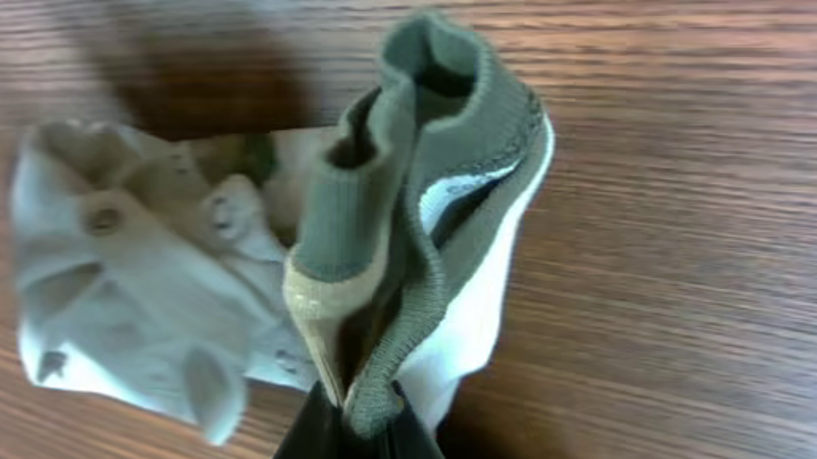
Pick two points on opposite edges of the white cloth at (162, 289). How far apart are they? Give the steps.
Real size ≈ 8.8 cm
Opposite edges: (154, 139), (170, 415)
Size in the image = sqrt((170 - 154)^2 + (415 - 139)^2) = 276 px
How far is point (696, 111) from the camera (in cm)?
11.7
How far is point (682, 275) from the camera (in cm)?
12.8
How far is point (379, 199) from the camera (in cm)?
7.6
